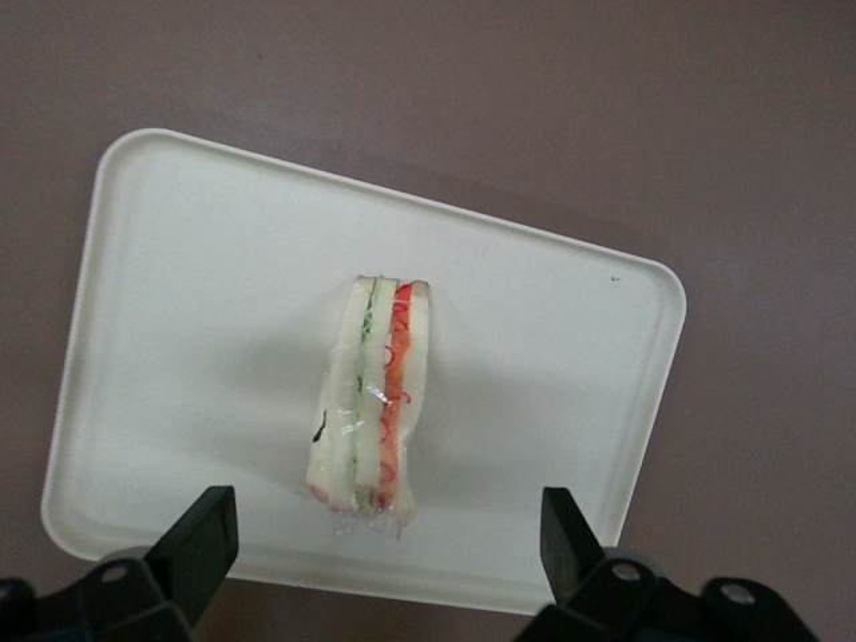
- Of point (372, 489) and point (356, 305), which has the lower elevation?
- Point (356, 305) is lower.
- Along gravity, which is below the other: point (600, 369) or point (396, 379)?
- It's point (600, 369).
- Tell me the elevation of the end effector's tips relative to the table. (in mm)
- I'd estimate 178 mm.
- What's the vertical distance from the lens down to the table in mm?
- The camera is at 333 mm.
